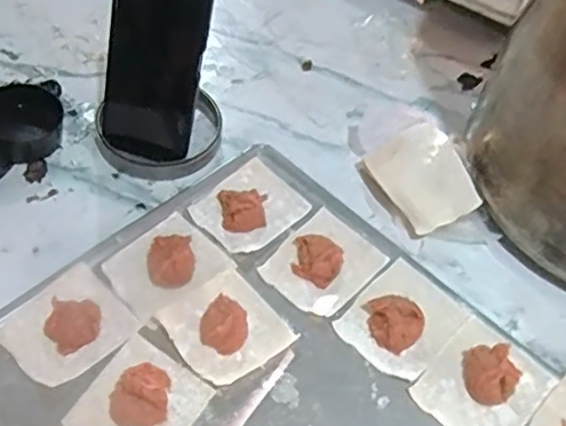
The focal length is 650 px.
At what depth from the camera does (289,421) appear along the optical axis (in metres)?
0.453

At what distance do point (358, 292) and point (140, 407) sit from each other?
0.620ft

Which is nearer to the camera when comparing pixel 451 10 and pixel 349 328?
pixel 349 328

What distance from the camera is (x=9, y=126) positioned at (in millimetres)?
562

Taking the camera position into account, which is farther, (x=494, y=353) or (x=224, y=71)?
(x=224, y=71)

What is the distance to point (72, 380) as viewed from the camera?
1.457 feet

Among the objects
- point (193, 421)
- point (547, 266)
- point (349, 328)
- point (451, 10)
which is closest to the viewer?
point (193, 421)

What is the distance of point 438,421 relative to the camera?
1.538 feet

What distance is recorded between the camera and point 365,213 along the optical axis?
0.581m

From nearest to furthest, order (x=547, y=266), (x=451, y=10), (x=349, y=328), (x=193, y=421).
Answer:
(x=193, y=421) < (x=349, y=328) < (x=547, y=266) < (x=451, y=10)

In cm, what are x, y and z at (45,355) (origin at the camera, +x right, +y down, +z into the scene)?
(-16.9, 10.1, 45.0)

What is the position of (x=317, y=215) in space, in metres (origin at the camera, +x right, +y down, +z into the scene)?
(0.028, 0.002, 0.563)

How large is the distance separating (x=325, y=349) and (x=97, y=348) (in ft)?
0.544

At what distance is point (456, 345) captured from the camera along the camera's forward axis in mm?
503

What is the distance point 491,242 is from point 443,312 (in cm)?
9.1

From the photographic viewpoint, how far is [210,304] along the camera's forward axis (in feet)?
1.594

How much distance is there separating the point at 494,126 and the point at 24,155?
41.1cm

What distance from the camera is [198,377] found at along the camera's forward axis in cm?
46.0

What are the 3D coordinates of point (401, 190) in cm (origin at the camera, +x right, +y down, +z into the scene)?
(10.1, -1.9, 57.6)

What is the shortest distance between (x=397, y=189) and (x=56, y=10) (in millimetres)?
423

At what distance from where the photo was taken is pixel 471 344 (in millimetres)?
506

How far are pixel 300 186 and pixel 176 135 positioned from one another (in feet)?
0.395

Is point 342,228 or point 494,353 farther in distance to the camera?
point 342,228
